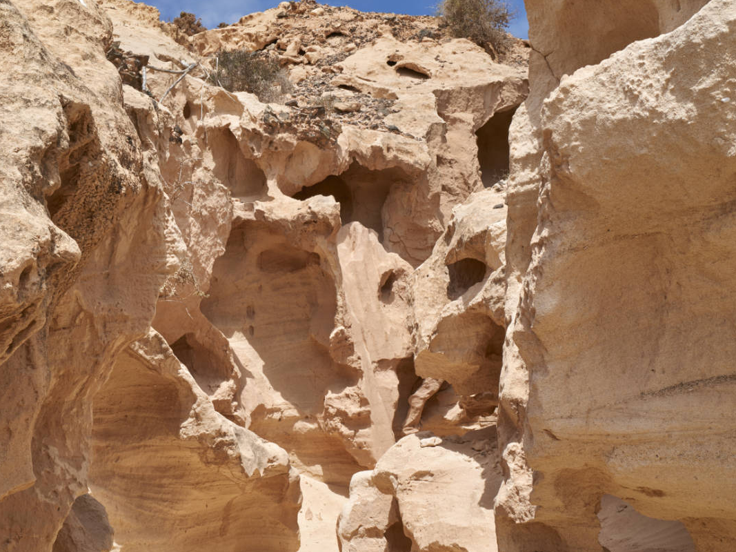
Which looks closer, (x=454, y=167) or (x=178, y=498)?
(x=178, y=498)

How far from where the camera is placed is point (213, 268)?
9.56 m

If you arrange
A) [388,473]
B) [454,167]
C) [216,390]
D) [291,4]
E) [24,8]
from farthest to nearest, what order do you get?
[291,4] > [454,167] > [216,390] > [388,473] > [24,8]

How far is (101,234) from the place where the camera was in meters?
3.71

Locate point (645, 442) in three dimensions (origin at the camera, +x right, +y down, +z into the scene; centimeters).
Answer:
(112, 68, 348)

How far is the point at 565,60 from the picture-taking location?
512 centimetres

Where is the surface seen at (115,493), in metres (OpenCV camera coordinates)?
(-2.08, 1.79, 6.74)

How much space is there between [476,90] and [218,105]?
498 cm

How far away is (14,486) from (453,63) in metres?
11.6

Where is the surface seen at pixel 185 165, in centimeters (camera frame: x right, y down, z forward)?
(-184, -111, 849)

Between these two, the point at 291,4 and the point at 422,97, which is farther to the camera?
the point at 291,4

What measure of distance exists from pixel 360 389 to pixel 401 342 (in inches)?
29.4

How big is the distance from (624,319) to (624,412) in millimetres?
410

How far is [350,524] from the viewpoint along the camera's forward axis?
6.48 m

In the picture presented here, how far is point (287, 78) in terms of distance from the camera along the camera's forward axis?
42.3ft

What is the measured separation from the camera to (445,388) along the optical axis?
969 centimetres

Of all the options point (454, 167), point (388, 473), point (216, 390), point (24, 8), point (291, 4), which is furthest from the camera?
point (291, 4)

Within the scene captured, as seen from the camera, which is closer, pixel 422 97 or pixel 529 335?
pixel 529 335

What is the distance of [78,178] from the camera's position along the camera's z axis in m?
3.49

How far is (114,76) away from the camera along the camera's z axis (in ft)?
12.9

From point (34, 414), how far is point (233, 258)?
659 cm

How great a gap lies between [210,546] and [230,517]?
1.03ft

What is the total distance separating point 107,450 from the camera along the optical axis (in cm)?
673
